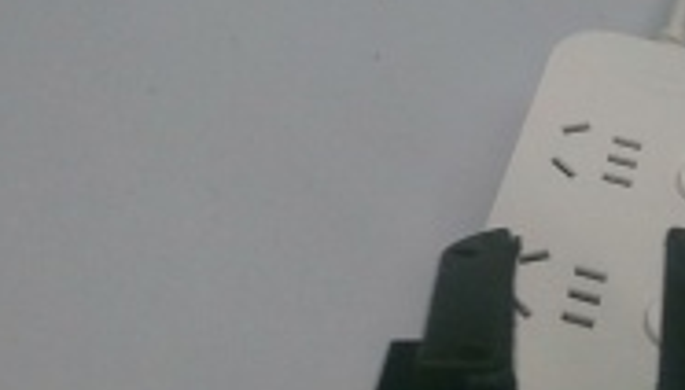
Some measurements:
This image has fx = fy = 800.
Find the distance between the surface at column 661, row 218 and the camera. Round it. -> The depth of the surface at column 661, row 218 is 18 cm.
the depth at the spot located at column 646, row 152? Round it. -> In this image, the depth of the spot located at column 646, row 152 is roughly 20 cm.
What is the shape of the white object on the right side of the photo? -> It is a flat, elongated rectangular shape with rounded corners.
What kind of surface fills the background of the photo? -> A plain, light grey surface
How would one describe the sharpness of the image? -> Somewhat blurry and low in resolution
